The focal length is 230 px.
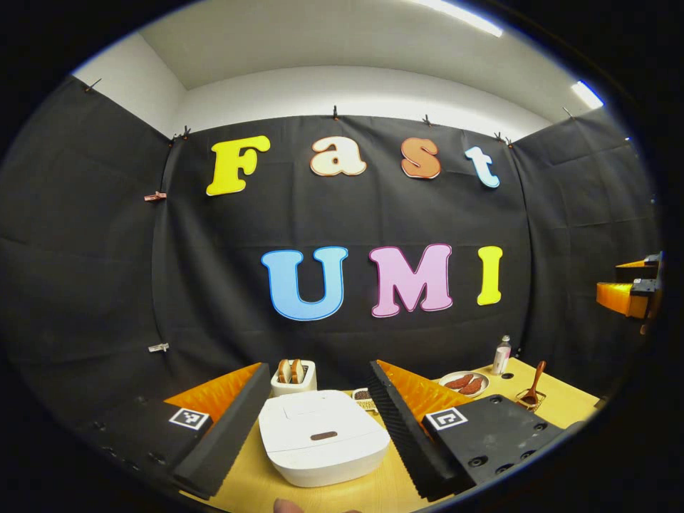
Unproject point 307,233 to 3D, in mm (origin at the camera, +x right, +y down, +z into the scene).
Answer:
(-130, -100, 850)

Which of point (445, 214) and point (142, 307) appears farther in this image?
point (445, 214)

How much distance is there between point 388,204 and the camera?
0.892 meters

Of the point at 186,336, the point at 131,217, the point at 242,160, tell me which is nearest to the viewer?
the point at 131,217

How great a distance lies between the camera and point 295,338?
0.801 meters

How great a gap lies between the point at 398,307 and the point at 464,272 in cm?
34.2

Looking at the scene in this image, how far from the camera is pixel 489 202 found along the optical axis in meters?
0.930

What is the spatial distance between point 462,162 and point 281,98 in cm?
103.1

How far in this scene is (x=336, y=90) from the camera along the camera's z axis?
0.984 metres

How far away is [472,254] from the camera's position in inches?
35.25

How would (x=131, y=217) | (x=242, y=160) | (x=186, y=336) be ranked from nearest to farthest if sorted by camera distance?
(x=131, y=217) → (x=186, y=336) → (x=242, y=160)

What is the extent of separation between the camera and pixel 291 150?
2.903 feet

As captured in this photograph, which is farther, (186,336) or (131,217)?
(186,336)

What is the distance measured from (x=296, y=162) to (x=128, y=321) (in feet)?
3.288

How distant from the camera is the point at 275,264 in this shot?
825mm

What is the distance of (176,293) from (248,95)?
1295 millimetres

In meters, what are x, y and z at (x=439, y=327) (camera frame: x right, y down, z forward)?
(0.405, 0.322, 0.832)

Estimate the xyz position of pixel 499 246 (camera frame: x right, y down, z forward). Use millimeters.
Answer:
(766, -57, 909)

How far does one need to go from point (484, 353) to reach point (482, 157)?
1105 mm

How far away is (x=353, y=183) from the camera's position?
2.936ft

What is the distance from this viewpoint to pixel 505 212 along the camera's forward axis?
0.936 metres

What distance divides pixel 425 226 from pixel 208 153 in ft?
3.485

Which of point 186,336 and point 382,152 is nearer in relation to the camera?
point 186,336
